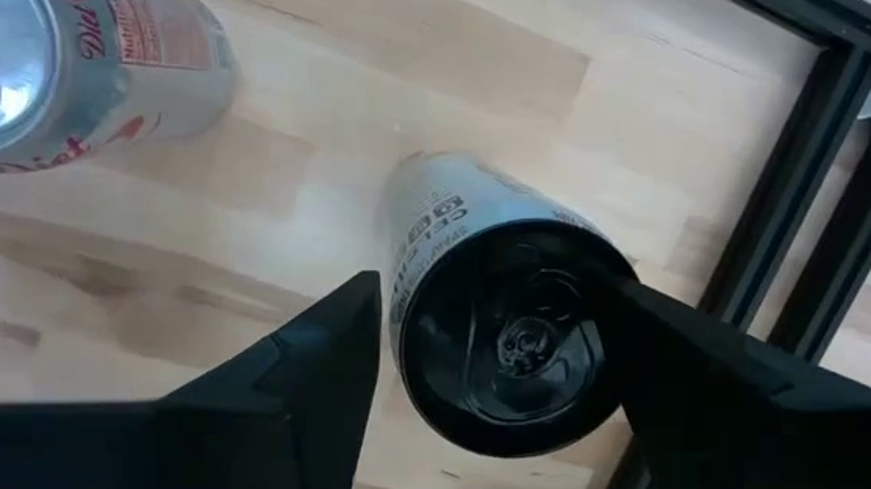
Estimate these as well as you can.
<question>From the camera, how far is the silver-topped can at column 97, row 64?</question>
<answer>12.3 centimetres</answer>
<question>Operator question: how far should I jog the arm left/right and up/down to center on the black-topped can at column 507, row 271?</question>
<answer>right by 0.0 centimetres, up by 0.8 centimetres</answer>
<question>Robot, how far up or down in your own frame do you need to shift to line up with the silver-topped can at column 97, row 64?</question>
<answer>up by 4.6 centimetres</answer>
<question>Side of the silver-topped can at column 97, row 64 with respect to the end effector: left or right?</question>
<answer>left</answer>
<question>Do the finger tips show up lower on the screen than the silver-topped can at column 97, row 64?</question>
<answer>yes</answer>
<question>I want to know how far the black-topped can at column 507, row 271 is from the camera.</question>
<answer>10.4 centimetres</answer>
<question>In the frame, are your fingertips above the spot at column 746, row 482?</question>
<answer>yes</answer>
